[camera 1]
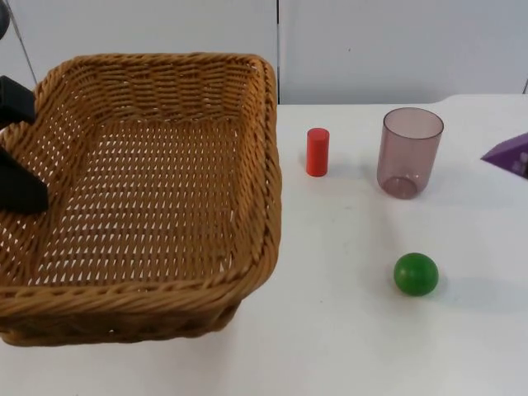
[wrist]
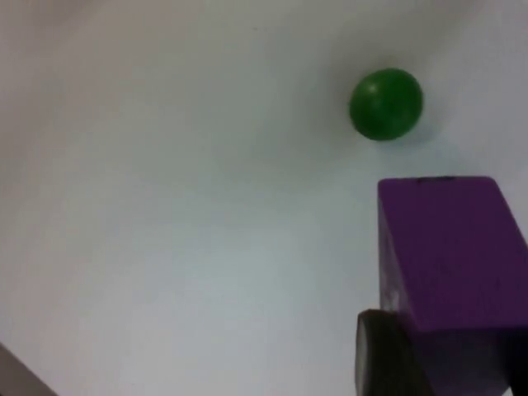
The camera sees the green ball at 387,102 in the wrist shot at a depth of 11.7 inches.
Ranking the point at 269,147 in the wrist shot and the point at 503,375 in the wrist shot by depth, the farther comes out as the point at 269,147 in the wrist shot.
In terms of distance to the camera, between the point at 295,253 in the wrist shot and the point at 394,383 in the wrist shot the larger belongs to the point at 295,253 in the wrist shot.
